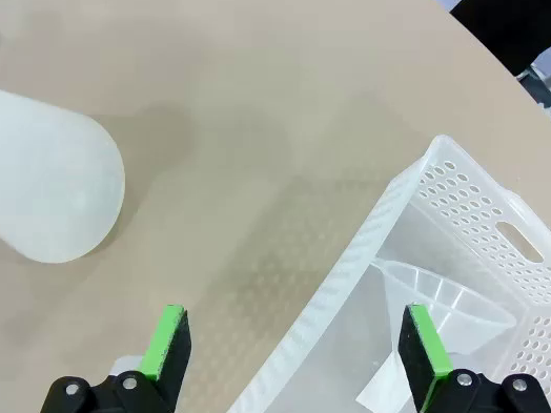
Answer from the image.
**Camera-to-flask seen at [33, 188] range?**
158 mm

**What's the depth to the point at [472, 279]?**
287 mm

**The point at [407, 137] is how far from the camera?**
294 mm

